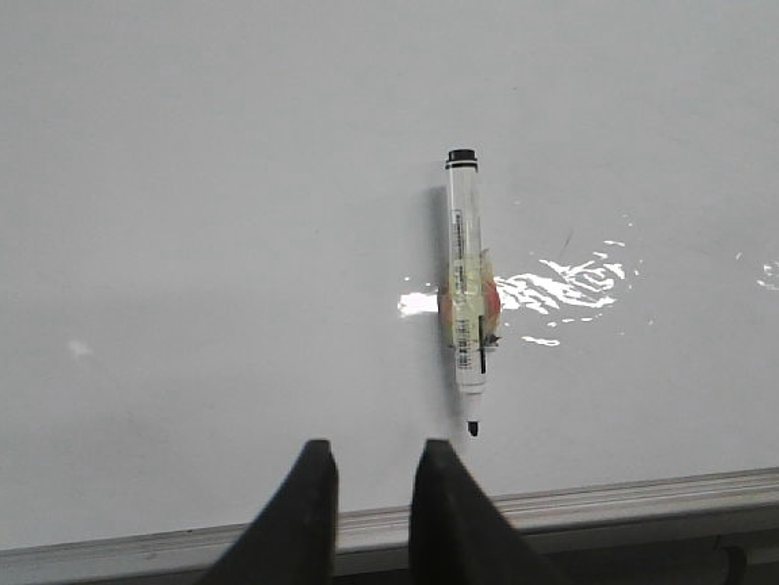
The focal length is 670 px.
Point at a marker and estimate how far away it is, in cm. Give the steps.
Position in the image: (464, 224)
Edges: (458, 149), (475, 434)
Size in pixels = √((475 - 458)² + (434 - 149)²) = 286 px
Real size ≈ 13.6 cm
Depth = focal length · real size / size in pixels = 670 · 13.6 / 286 = 31.9 cm
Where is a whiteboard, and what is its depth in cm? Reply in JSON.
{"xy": [194, 203], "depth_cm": 33.4}
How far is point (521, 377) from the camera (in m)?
0.339
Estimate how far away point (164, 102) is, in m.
0.336
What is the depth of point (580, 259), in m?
0.342
